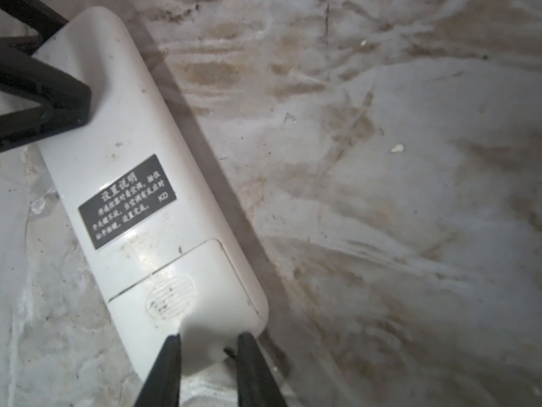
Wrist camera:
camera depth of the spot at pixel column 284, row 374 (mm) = 111
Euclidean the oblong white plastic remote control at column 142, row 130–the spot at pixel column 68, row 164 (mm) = 33
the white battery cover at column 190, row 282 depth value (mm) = 95
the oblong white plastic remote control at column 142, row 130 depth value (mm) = 96
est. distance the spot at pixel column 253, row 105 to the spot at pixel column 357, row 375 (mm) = 95
